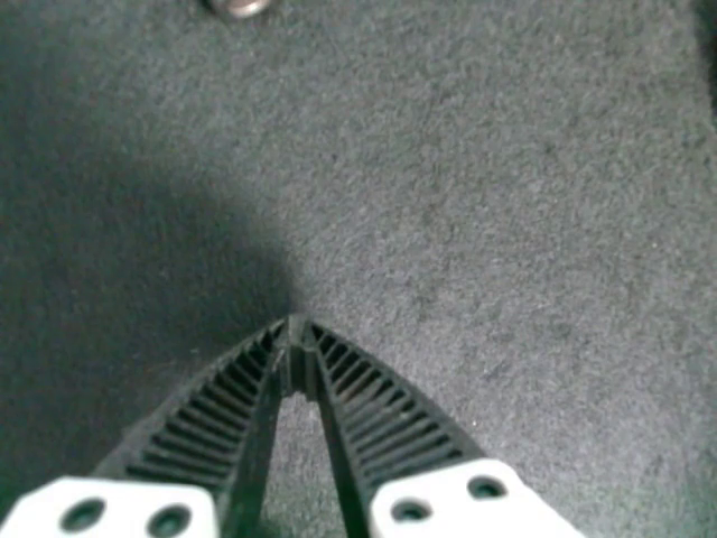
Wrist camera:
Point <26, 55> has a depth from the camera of 0.11m.
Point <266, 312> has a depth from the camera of 0.12m.
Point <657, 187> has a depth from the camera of 0.13m.
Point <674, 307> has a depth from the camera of 0.13m.
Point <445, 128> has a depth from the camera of 0.12m.
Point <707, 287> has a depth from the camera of 0.13m.
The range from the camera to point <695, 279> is 0.13m.
